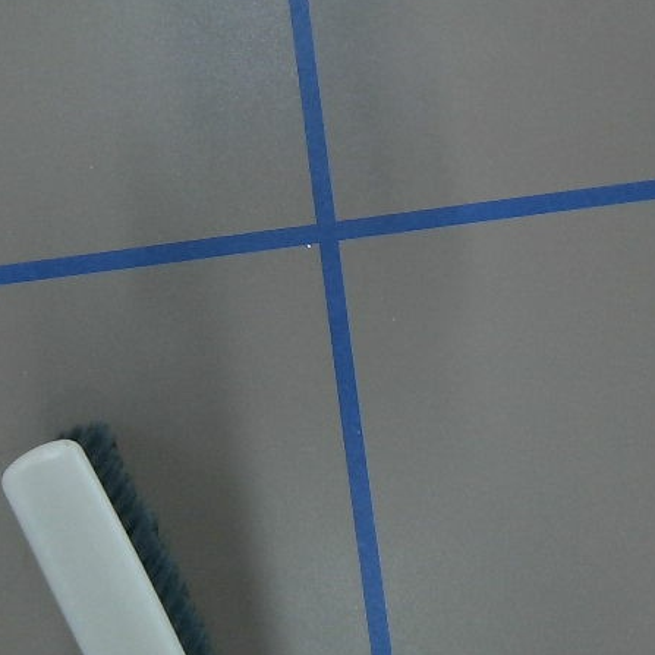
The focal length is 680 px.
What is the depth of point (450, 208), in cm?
34.2
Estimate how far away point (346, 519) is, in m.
0.34
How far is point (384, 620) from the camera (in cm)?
33.5
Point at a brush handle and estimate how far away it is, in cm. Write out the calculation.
Position in the image: (91, 566)
Opposite edges: (50, 584), (131, 543)
Span in the image = sqrt((131 - 50)**2 + (584 - 543)**2) = 91 px
True span ~ 3.8 cm
Depth = focal length * true span / span in the image = 680 * 3.8 / 91 = 28.4 cm
